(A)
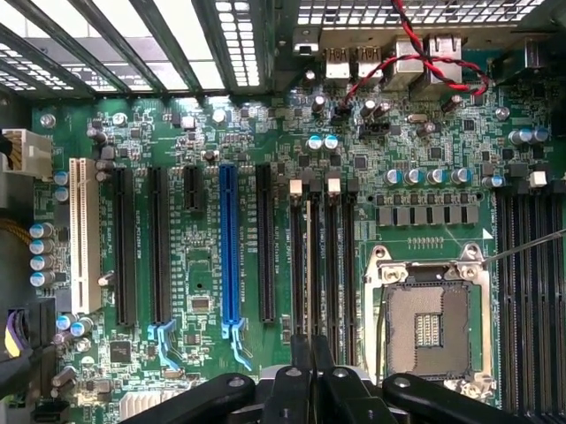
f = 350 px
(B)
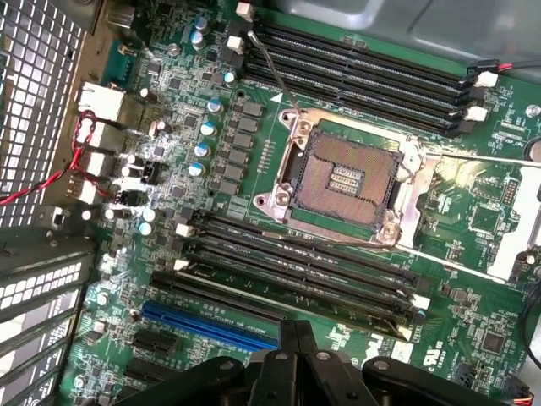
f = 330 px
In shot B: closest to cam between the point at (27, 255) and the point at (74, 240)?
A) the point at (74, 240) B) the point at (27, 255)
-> B)
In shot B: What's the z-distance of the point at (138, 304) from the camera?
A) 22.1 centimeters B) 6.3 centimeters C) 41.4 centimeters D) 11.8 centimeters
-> A)
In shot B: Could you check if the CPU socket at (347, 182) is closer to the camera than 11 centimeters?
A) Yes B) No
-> B)
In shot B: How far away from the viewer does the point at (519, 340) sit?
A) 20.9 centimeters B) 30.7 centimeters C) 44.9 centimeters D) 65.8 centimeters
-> A)
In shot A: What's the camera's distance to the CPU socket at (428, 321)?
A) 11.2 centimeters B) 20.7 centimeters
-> B)
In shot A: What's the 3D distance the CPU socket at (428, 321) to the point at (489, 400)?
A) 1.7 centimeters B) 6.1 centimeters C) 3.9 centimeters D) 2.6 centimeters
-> B)
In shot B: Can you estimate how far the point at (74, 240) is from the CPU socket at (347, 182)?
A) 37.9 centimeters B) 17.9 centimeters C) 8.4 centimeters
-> B)
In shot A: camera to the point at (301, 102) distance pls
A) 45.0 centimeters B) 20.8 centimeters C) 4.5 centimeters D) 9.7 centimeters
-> B)
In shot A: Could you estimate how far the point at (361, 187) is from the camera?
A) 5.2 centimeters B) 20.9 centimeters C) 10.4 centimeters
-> B)
